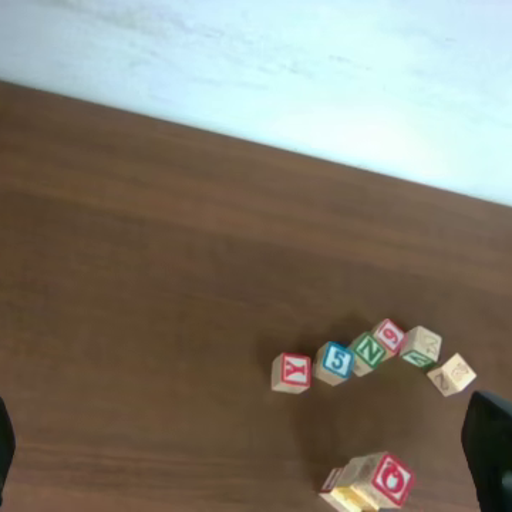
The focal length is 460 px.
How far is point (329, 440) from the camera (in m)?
0.450
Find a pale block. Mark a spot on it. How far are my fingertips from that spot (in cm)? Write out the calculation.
Where the fingertips would meet: pixel (236, 420), depth ≈ 9.5 cm
Pale block: pixel (292, 363), depth ≈ 44.7 cm
Forward = object depth - fingertip depth = 44.7 - 9.5 = 35.2 cm
Right of the fingertips ≈ 5.0 cm
Down from the fingertips ≈ 6.9 cm
Total distance = √(forward² + right² + down²) = √(35.2² + 5.0² + 6.9²) = 36.2 cm
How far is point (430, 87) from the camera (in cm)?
52.0
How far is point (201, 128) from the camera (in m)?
0.603
